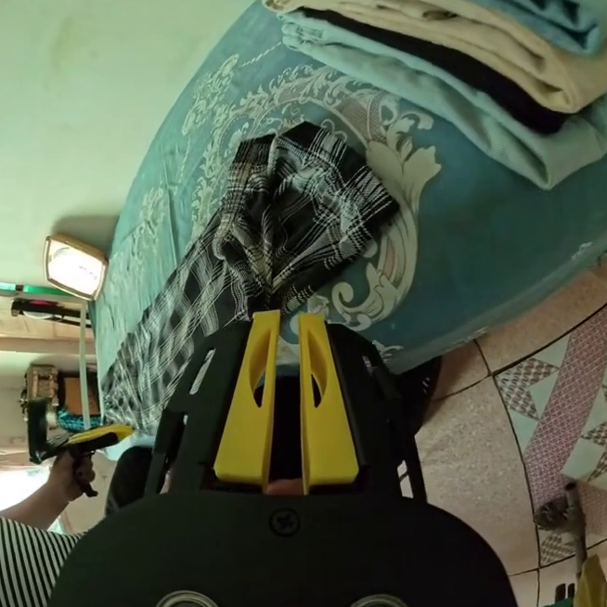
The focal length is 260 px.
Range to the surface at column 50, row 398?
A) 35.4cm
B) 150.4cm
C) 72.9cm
B) 150.4cm
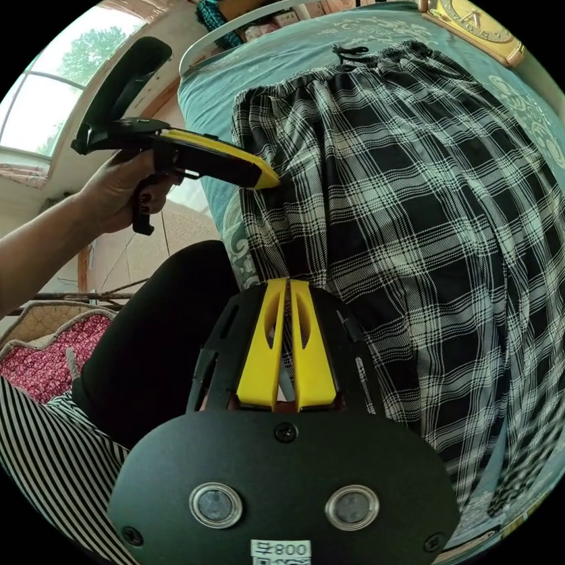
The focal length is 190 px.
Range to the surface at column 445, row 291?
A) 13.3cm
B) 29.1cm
A) 13.3cm
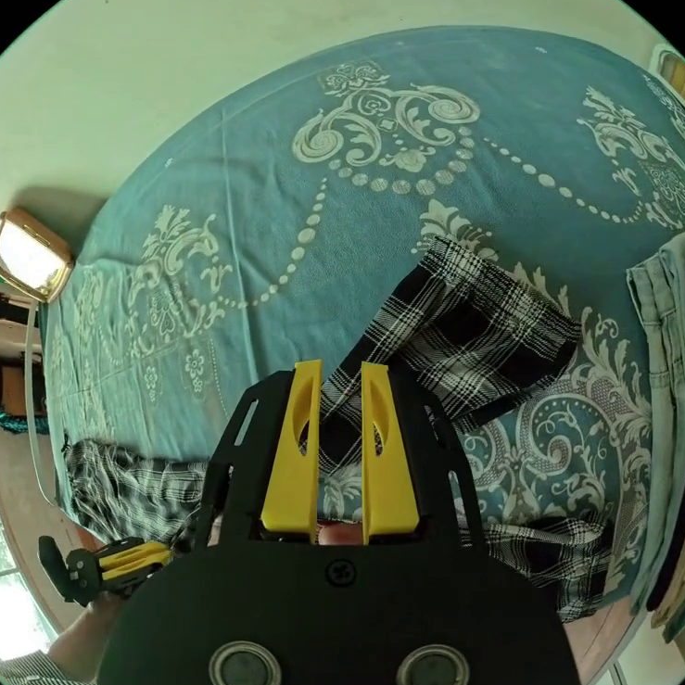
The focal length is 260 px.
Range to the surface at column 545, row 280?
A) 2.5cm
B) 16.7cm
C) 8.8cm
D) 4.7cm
B) 16.7cm
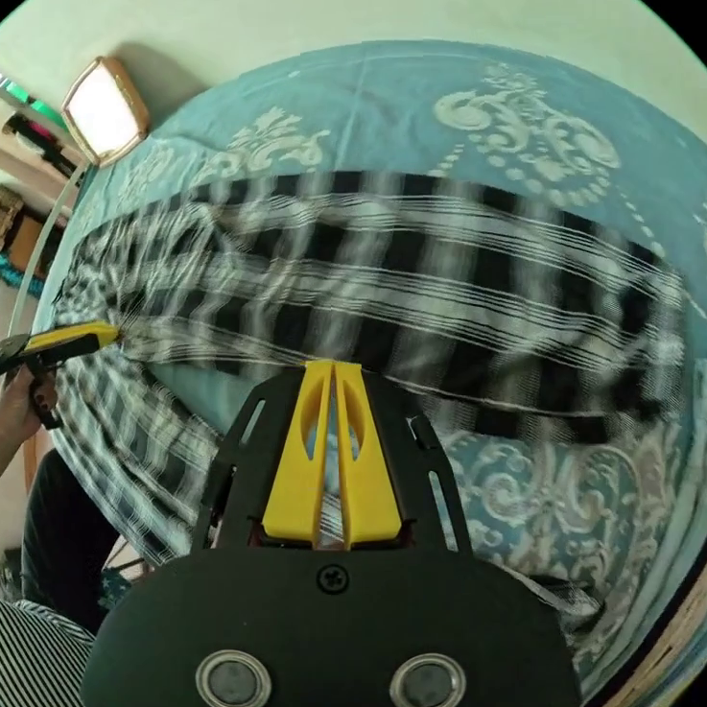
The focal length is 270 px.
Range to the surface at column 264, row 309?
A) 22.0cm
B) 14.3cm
A) 22.0cm
